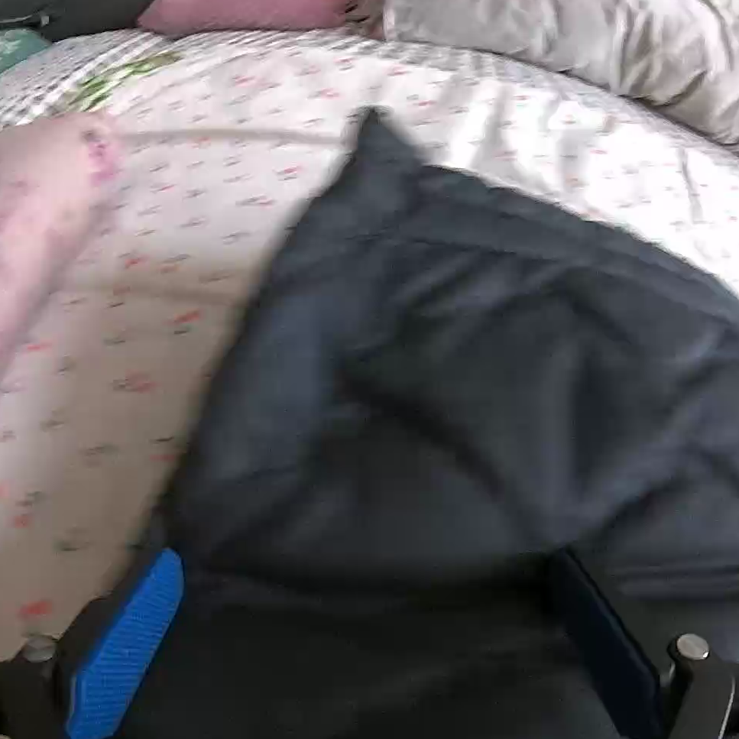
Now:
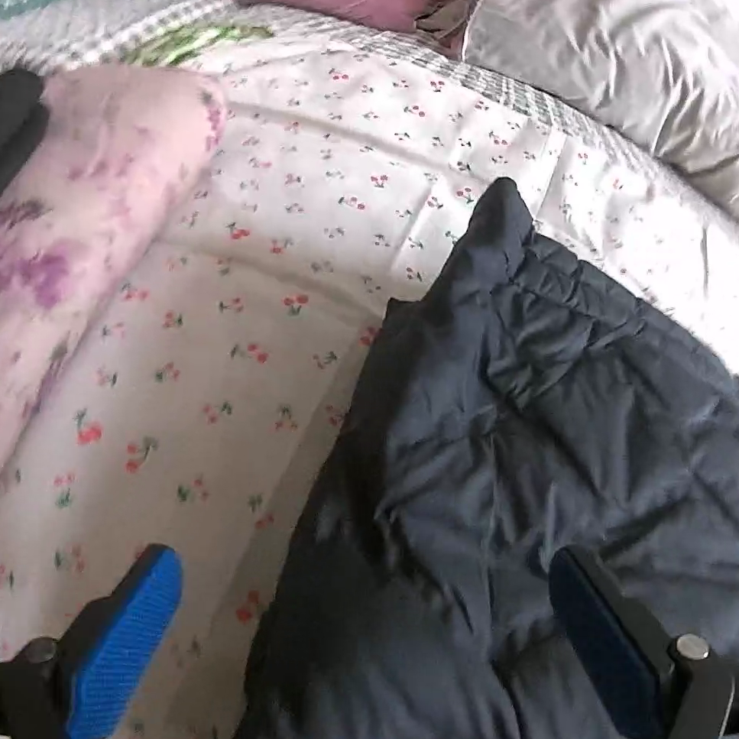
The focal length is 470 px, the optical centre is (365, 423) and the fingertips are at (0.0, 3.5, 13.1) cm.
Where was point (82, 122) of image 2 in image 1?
out of view
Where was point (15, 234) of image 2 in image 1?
out of view
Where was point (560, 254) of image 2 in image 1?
[464, 185]
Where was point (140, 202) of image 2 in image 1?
[17, 253]
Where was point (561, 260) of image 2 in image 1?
[465, 193]
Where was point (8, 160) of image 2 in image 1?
out of view
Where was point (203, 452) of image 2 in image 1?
[88, 499]
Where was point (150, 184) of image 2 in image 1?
[26, 234]
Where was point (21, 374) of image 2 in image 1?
out of view
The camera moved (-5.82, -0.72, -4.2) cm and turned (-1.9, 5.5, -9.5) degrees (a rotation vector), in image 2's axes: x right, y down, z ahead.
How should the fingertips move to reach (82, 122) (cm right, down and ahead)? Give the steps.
Same point in image 1: out of view, so can't triangulate
Depth ≈ 18.2 cm
Right of the camera ≈ -15.4 cm
Down from the camera ≈ -16.5 cm
From the fingertips = (right, down, depth) - fingertips = (-15.4, -16.5, 18.2) - (0.0, 3.5, 13.1) = (-15.4, -20.0, 5.1) cm
Between the fingers? no
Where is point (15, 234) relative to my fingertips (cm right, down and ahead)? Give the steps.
Same point in image 1: out of view, so can't triangulate
Depth ≈ 14.7 cm
Right of the camera ≈ -15.0 cm
Down from the camera ≈ -8.1 cm
From the fingertips = (right, down, depth) - fingertips = (-15.0, -8.1, 14.7) - (0.0, 3.5, 13.1) = (-15.0, -11.6, 1.6) cm
Between the fingers? no
